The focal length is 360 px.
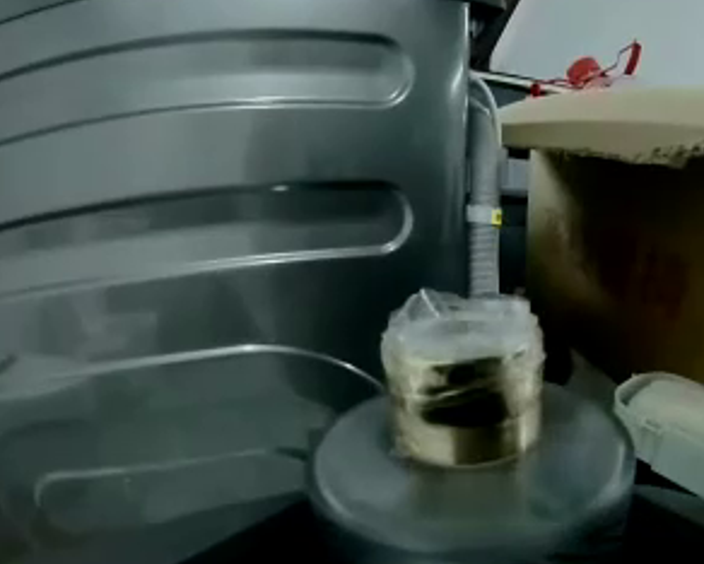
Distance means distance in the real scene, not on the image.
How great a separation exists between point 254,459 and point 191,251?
15.2 cm

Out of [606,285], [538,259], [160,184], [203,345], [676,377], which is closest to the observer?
[676,377]

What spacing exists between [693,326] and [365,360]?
38.5 centimetres

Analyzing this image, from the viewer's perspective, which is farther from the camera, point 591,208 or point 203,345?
point 591,208

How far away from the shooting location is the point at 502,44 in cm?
180.0

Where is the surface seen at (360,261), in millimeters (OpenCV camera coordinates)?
(5, -13, 241)

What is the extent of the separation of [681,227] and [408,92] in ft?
1.150

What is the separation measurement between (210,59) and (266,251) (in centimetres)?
11.9

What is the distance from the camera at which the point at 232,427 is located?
256 mm

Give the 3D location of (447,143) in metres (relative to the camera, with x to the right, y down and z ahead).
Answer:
(0.058, -0.093, 0.230)

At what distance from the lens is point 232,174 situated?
0.729ft

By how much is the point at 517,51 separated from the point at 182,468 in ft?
7.209

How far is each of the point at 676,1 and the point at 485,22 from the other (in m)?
1.250

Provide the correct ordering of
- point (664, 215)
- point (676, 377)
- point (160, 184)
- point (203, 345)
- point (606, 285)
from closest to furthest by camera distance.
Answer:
point (676, 377)
point (160, 184)
point (203, 345)
point (664, 215)
point (606, 285)

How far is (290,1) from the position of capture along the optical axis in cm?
20.3

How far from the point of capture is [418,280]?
0.247 metres

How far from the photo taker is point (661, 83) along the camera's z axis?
0.838 meters

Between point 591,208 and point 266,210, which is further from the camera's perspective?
point 591,208

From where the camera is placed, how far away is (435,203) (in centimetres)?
23.8

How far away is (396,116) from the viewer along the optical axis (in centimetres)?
22.4

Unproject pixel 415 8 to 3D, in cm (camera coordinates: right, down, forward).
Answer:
(2.9, -17.8, 20.9)

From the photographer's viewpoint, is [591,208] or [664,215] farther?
[591,208]

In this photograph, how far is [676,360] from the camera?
12.86 inches
